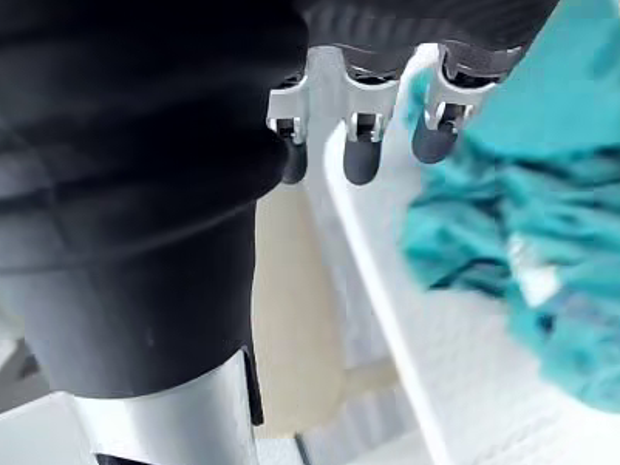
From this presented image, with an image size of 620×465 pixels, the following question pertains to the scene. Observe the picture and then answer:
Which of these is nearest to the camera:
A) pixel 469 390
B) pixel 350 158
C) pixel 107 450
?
pixel 107 450

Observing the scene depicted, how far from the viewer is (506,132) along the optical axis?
250 mm

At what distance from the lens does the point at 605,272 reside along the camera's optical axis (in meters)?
0.249

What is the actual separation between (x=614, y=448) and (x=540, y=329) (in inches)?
4.77

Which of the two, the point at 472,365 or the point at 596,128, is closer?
the point at 596,128

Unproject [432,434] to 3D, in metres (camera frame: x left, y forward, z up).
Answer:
(-0.098, 0.367, -0.163)

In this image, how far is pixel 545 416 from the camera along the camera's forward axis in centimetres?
37.5

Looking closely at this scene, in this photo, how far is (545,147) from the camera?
239mm

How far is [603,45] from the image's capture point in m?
0.203

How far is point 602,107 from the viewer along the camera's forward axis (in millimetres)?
211

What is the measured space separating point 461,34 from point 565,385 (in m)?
0.325

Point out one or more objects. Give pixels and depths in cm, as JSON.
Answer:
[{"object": "teal garment", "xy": [575, 251], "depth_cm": 25.7}]

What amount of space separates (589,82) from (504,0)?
6.02 inches

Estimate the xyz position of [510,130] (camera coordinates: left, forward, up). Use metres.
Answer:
(-0.100, 0.248, 0.050)

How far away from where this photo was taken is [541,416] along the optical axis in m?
0.375

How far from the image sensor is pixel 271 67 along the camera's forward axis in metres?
0.058

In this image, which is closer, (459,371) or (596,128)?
(596,128)
